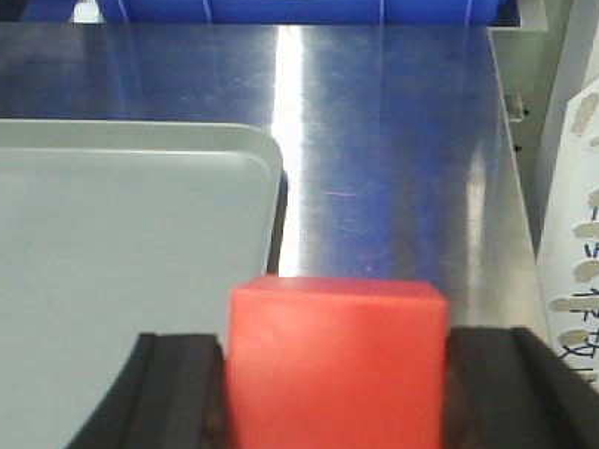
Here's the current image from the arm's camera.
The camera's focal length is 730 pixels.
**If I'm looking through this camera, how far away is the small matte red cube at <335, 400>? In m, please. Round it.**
Approximately 0.11 m

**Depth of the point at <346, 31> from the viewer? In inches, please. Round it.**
Approximately 21 in

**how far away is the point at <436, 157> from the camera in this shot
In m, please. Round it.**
Approximately 0.42 m

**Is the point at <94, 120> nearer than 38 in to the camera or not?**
Yes

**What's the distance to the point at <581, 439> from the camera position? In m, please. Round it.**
Approximately 0.08 m

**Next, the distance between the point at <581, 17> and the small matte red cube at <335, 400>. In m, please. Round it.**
Approximately 0.69 m

